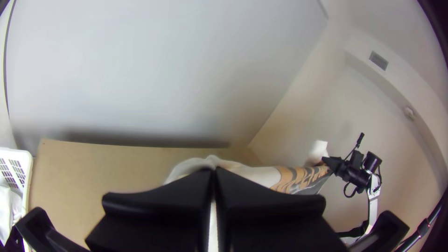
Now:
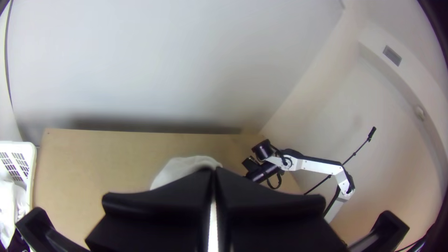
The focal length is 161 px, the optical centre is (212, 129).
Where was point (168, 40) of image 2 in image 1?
[156, 57]
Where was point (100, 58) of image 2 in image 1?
[93, 74]
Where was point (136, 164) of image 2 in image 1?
[128, 175]
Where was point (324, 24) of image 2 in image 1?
[308, 32]
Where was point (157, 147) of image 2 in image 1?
[148, 159]
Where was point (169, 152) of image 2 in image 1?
[159, 164]
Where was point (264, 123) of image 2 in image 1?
[254, 134]
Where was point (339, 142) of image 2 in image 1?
[331, 148]
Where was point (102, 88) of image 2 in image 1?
[95, 103]
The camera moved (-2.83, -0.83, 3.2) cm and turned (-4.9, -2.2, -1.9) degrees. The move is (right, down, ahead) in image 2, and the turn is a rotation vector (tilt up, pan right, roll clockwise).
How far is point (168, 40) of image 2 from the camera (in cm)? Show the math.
Same point in image 1: (156, 57)
Lens distortion: too large to triangulate
Depth ≈ 56.5 cm
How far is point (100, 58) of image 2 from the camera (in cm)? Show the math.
Same point in image 1: (93, 74)
Lens distortion: too large to triangulate
Depth ≈ 48.5 cm
